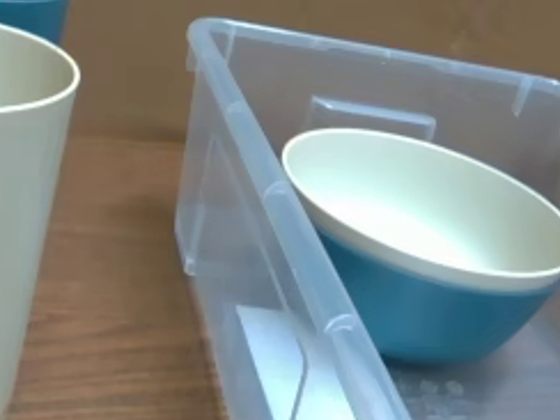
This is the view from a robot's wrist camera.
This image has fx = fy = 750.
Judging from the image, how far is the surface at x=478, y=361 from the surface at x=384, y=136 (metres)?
Around 0.147 m, point to point.

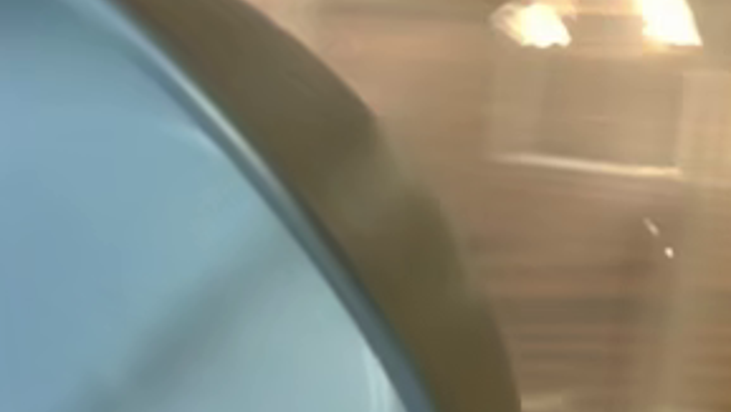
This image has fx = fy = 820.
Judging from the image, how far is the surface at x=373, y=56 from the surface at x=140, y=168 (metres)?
Around 0.230 m, point to point.

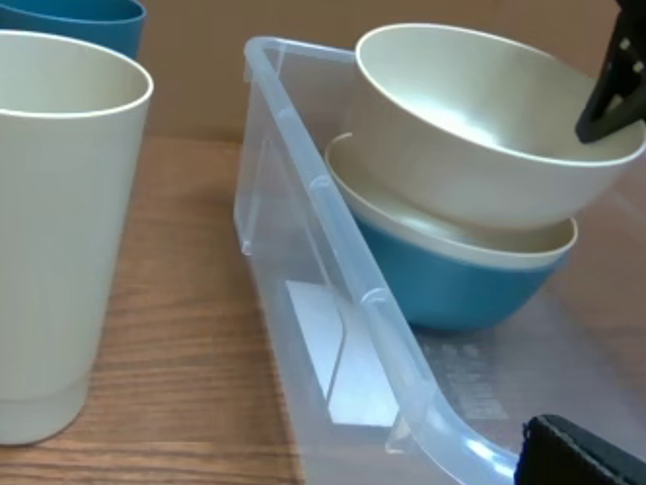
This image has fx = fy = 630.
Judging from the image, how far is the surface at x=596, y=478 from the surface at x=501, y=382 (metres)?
Around 0.341 m, point to point.

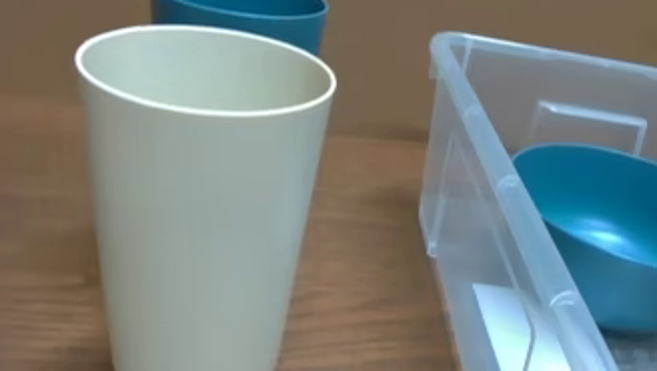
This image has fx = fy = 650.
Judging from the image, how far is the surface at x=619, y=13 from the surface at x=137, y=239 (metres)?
Around 0.510 m, point to point.

